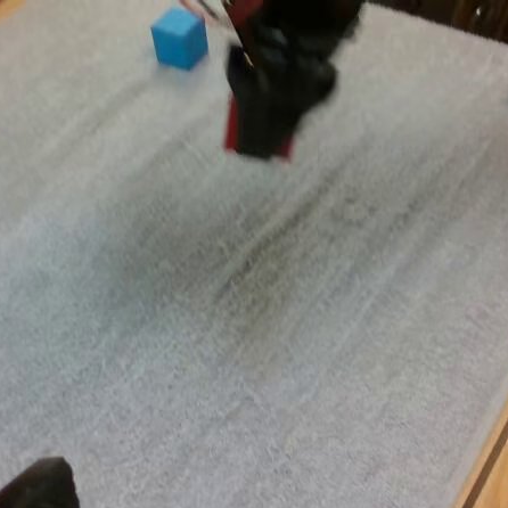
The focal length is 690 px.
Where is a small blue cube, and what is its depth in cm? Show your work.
Pixel: (180, 33)
Edge pixels: (155, 43), (205, 35)
Span in the image = sqrt((205 - 155)^2 + (43 - 35)^2) = 51 px
True span ≈ 5.1 cm
Depth = focal length * true span / span in the image = 690 * 5.1 / 51 = 69.0 cm
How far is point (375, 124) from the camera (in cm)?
64.7
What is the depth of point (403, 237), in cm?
56.4
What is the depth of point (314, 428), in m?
0.468
